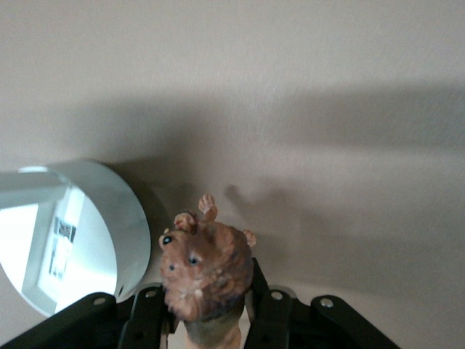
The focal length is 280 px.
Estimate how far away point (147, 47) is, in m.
0.18
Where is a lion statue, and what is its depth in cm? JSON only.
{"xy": [205, 272], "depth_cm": 10.2}
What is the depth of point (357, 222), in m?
0.16
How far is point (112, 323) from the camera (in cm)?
10.6
